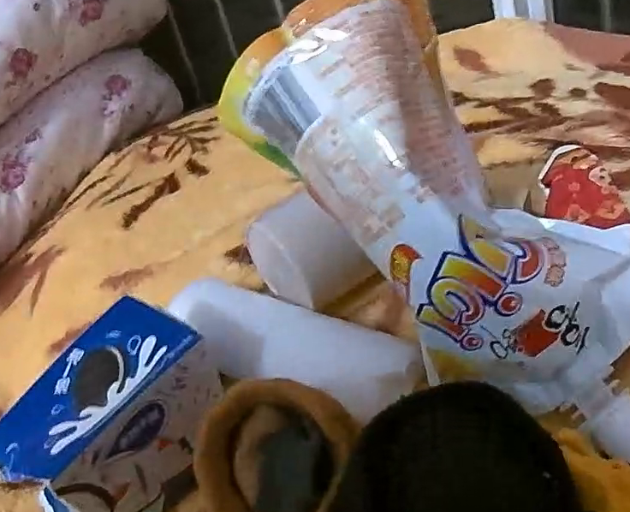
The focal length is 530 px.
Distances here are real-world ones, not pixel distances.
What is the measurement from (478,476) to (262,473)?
0.062 meters

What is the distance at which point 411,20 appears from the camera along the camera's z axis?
14.3 cm

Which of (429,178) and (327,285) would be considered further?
(327,285)

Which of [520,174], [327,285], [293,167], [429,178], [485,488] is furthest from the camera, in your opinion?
[520,174]

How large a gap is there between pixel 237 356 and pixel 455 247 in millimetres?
102

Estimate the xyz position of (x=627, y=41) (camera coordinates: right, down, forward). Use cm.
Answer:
(26.6, -22.4, 40.9)

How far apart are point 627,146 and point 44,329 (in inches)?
15.06

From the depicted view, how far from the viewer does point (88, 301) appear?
318 mm

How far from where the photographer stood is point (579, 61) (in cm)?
40.2

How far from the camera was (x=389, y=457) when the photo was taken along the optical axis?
106mm

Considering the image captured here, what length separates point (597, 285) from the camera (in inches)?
5.15

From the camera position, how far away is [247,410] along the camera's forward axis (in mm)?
142

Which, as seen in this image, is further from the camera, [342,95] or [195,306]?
[195,306]

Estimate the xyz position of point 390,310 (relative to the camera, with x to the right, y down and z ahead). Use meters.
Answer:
(0.031, 0.022, 0.211)

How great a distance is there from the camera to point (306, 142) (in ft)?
0.452

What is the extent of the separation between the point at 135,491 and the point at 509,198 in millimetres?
212

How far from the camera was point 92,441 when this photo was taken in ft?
0.455

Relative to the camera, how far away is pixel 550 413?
0.459 ft

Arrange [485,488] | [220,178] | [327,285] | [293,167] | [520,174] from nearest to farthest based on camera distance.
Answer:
1. [485,488]
2. [293,167]
3. [327,285]
4. [520,174]
5. [220,178]

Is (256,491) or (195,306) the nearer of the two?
(256,491)

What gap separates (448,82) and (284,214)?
0.899ft

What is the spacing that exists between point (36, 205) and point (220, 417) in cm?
47.3

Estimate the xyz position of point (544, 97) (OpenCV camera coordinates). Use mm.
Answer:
(155, -124, 347)
